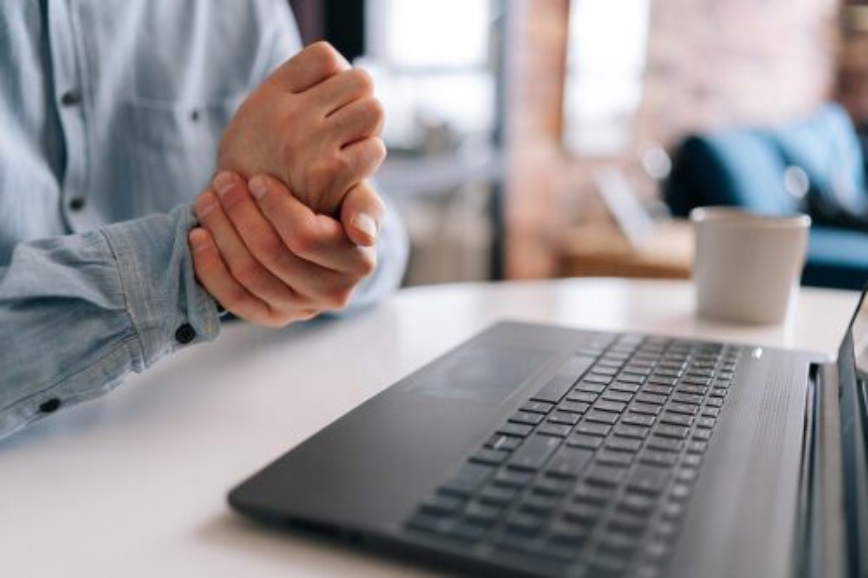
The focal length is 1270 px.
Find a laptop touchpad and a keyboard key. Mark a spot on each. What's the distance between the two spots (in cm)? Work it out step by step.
Laptop touchpad: at (480, 374), depth ~ 76.2 cm
Keyboard key: at (533, 452), depth ~ 62.2 cm
Difference across the image ~ 3.6 cm
Depth difference = 76.2 - 62.2 = 14.0 cm
Distance = sqrt(difference across the image**2 + depth difference**2) = sqrt(3.6**2 + 14.0**2) = 14.5 cm
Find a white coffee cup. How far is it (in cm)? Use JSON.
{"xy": [747, 264], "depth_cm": 96.3}
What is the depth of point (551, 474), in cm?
59.6
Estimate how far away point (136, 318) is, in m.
0.72
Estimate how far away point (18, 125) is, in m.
0.87
